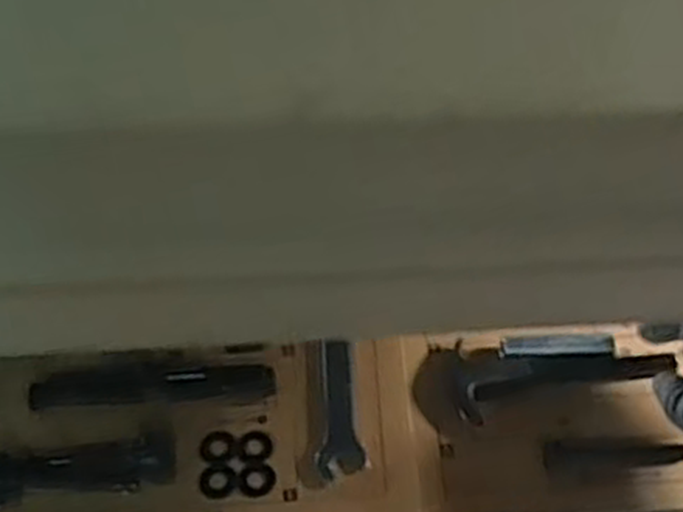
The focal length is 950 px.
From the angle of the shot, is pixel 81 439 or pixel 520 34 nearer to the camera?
pixel 520 34

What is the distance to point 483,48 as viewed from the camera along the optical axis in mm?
155

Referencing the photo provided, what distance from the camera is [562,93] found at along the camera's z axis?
157mm

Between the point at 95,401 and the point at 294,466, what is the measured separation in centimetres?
12.8

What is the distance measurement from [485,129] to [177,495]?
1.327ft

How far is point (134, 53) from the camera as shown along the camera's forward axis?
155 mm

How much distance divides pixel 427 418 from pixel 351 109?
15.82 inches

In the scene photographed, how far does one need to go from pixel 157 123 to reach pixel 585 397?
1.427 feet

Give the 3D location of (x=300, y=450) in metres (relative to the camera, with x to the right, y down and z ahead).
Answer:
(-0.023, 0.109, 0.529)

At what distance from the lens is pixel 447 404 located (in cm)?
54.3

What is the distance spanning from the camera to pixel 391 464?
0.52m

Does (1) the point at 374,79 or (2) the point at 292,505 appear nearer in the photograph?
(1) the point at 374,79

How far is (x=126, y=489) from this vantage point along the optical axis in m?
0.52

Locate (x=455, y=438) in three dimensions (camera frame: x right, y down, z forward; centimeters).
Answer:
(6.5, 10.3, 53.2)

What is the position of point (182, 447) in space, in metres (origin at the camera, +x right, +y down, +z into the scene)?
(-0.090, 0.108, 0.535)

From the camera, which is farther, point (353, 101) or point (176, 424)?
point (176, 424)

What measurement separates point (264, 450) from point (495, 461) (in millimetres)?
130

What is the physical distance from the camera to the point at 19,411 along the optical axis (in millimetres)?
555

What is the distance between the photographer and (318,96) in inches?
6.12

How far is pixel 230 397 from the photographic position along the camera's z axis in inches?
21.90

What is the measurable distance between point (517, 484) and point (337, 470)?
3.92 inches
